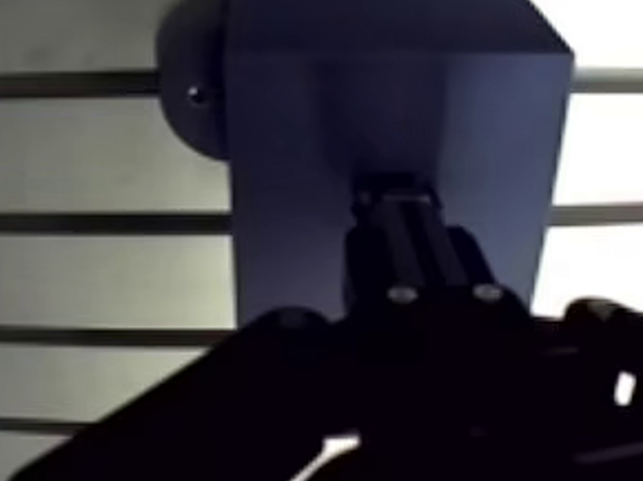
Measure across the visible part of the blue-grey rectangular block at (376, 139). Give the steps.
Real size ≈ 7.3 cm
Edges: (227, 143), (559, 135)
Apparent size = √((559 - 227)² + (143 - 135)²) = 332 px
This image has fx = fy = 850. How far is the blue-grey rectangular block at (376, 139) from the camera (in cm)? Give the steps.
Distance = focal length × real size / apparent size = 850 × 7.3 / 332 = 18.7 cm
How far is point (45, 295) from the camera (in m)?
0.292
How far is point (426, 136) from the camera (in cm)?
18.0
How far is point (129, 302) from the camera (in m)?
0.293
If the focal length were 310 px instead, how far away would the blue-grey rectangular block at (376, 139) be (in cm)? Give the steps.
Distance = focal length × real size / apparent size = 310 × 7.3 / 332 = 6.8 cm
